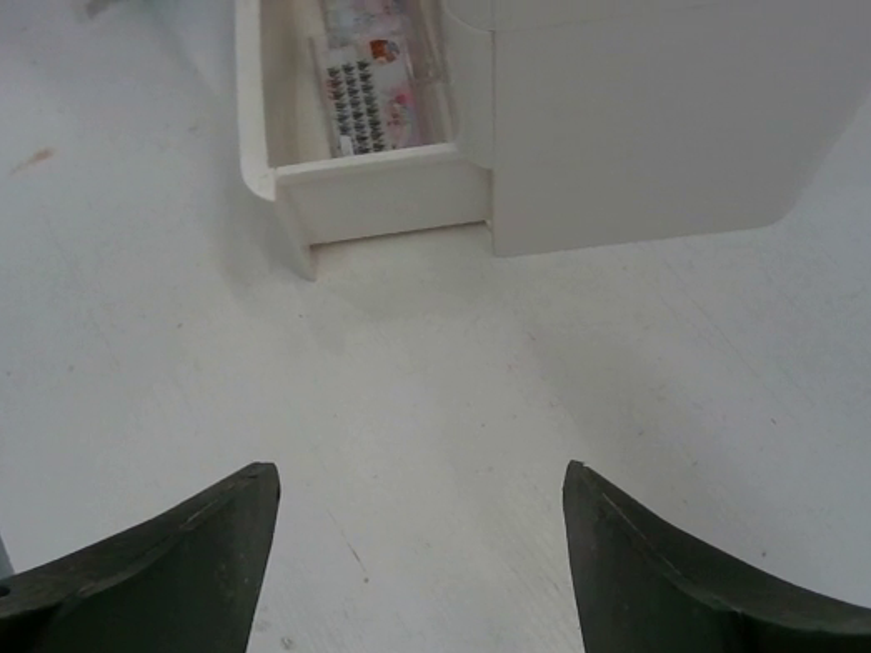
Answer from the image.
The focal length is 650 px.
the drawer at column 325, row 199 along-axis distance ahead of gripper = 0.216 m
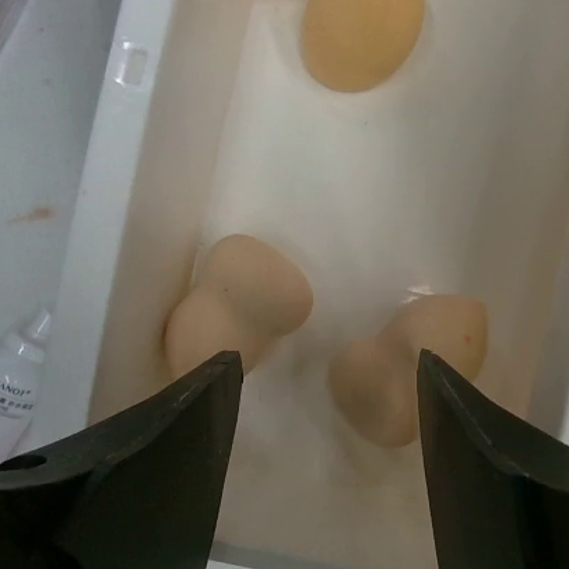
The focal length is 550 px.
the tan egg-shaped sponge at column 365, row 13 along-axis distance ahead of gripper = 0.102 m
